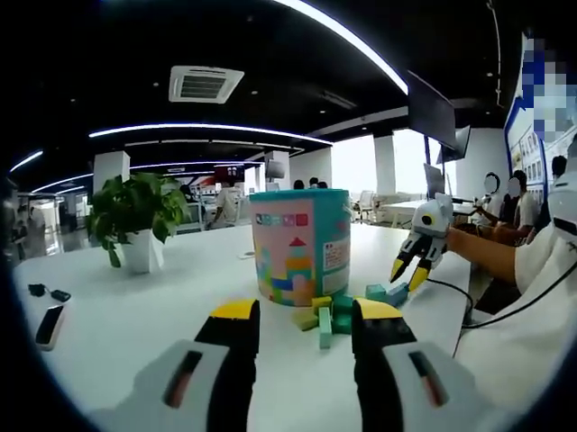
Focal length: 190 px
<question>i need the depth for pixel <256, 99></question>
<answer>roughly 123.3 inches</answer>
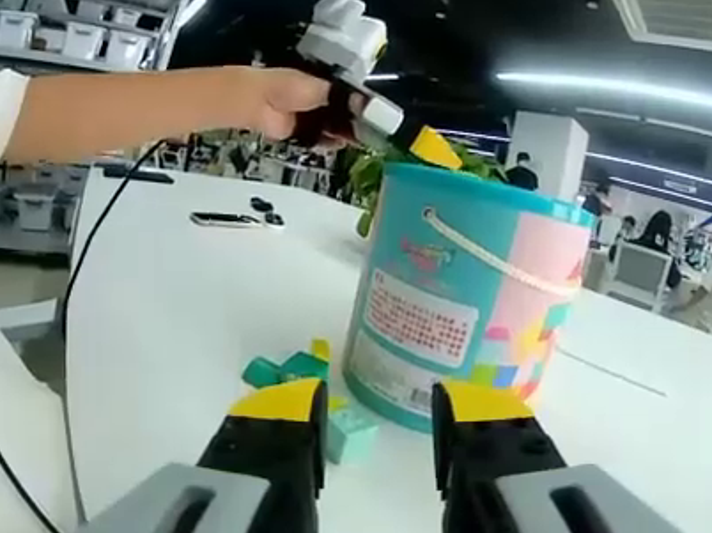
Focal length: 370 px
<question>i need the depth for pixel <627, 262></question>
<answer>roughly 84.8 inches</answer>
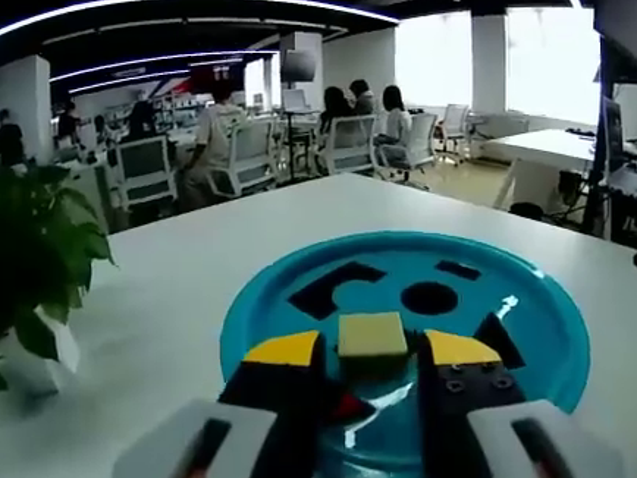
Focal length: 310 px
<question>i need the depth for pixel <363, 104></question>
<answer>roughly 102.1 inches</answer>
